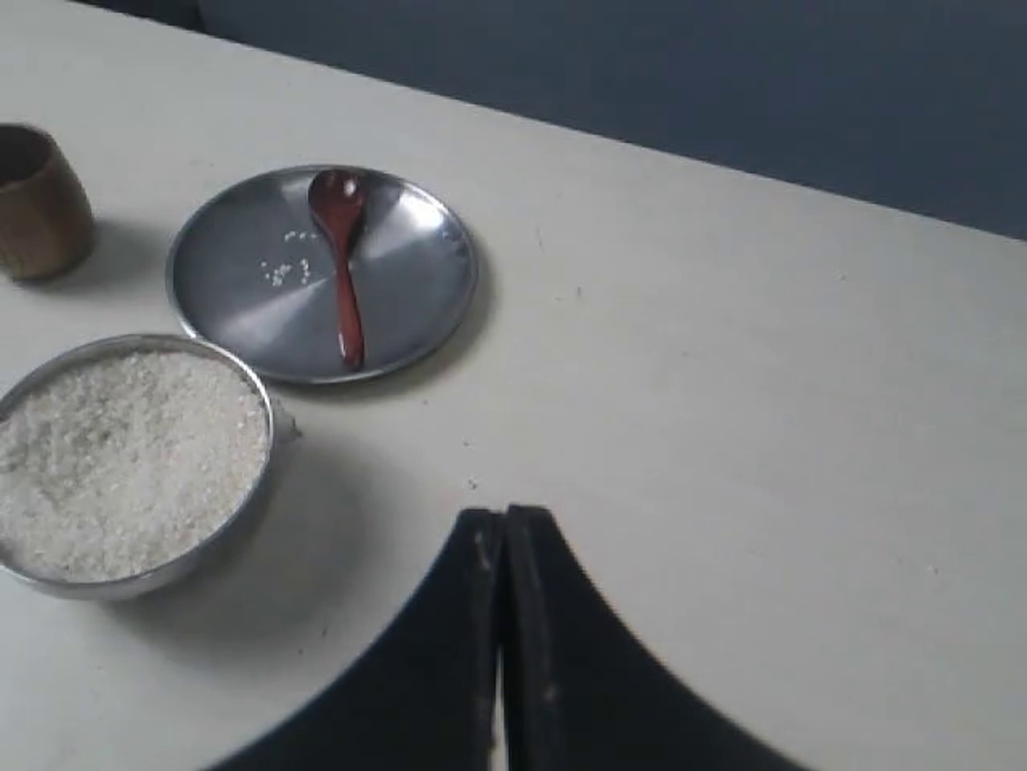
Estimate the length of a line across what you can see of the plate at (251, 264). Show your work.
Real size ≈ 19.8 cm
Opposite edges: (167, 274), (477, 274)
Size in pixels = 477 - 167 = 310 px
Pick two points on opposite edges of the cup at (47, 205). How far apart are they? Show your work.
Real size ≈ 8.8 cm
Opposite edges: (47, 134), (47, 277)
Size in pixels = 277 - 134 = 143 px
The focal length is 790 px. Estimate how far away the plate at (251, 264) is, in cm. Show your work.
Distance from the camera = focal length * real size / size in pixels = 790 * 19.8 / 310 = 50.5 cm
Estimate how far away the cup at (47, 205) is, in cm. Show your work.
Distance from the camera = focal length * real size / size in pixels = 790 * 8.8 / 143 = 48.6 cm
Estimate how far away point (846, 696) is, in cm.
40.4
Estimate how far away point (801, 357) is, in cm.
53.7
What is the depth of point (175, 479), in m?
0.384
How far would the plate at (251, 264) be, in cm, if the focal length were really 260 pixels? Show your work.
Distance from the camera = focal length * real size / size in pixels = 260 * 19.8 / 310 = 16.6 cm
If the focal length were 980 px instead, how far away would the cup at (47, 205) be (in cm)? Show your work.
Distance from the camera = focal length * real size / size in pixels = 980 * 8.8 / 143 = 60.3 cm
